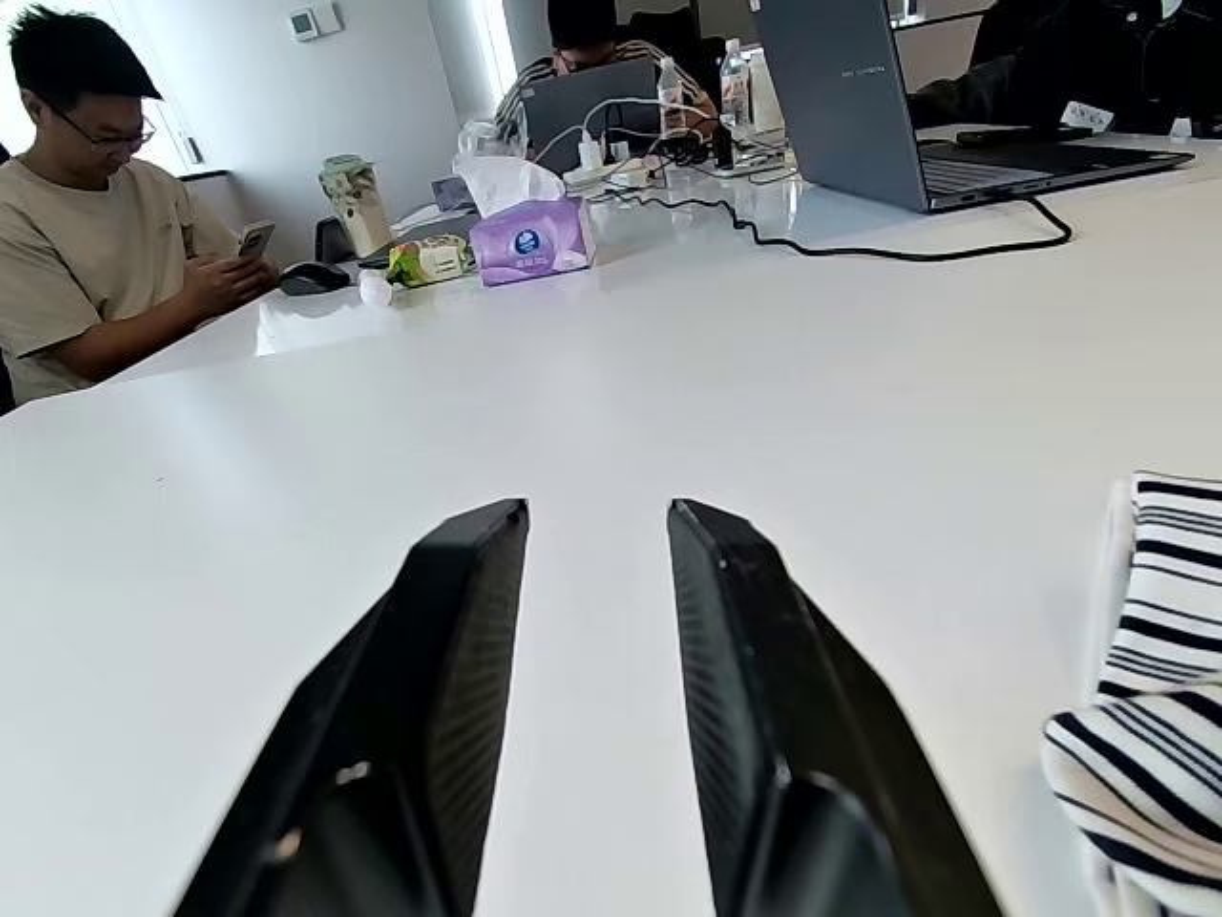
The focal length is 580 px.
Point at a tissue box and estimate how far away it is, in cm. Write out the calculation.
Pixel: (531, 239)
Endpoints: (473, 250), (589, 228)
Apparent span = √((589 − 473)² + (250 − 228)²) = 118 px
Physical span ≈ 13.2 cm
Distance from the camera = focal length × physical span ÷ apparent span = 580 × 13.2 ÷ 118 = 64.9 cm
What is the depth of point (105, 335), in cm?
95.7
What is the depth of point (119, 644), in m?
0.25
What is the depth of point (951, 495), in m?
0.22
